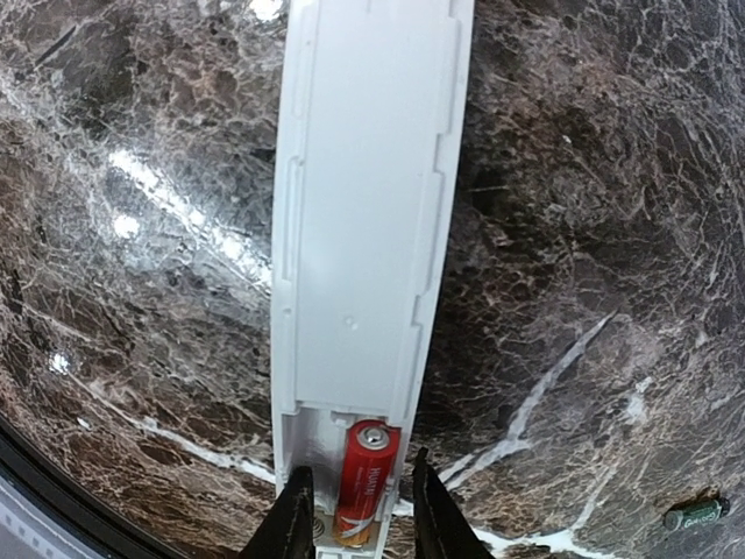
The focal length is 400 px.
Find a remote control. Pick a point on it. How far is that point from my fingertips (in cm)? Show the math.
Where the fingertips would meet: at (363, 483), depth ≈ 9.4 cm
Remote control: at (367, 233), depth ≈ 6.3 cm
Ahead = object depth − fingertip depth = 6.3 − 9.4 = -3.1 cm
Right of the fingertips ≈ 0.1 cm
Down from the fingertips ≈ -5.9 cm
Straight-line distance = √(ahead² + right² + down²) = √((-3.1)² + 0.1² + (-5.9)²) = 6.7 cm
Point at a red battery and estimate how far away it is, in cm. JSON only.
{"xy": [363, 483], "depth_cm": 8.0}
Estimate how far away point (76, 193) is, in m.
0.085
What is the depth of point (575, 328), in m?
0.092
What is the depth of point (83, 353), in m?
0.101
